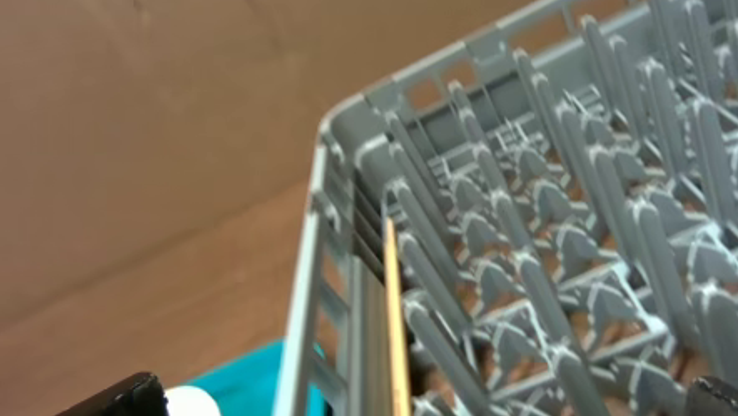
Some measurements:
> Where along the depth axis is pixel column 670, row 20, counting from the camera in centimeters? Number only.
40
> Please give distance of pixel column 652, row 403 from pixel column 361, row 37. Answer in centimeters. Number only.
46
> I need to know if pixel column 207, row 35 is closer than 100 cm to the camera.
Yes
